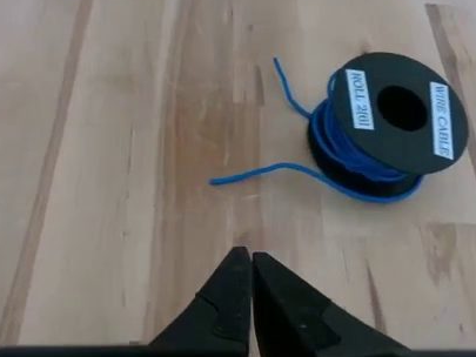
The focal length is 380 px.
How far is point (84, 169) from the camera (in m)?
0.187
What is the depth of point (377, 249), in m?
0.183
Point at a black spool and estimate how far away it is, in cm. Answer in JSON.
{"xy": [408, 99], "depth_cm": 18.1}
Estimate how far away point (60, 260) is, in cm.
16.9
